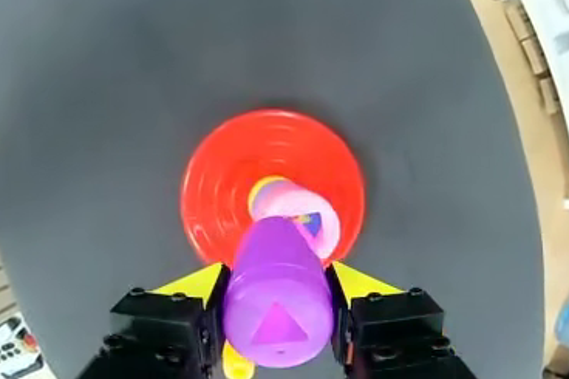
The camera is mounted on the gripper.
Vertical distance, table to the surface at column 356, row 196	2.1 centimeters
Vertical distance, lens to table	31.0 centimeters
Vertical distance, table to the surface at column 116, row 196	0.0 centimeters
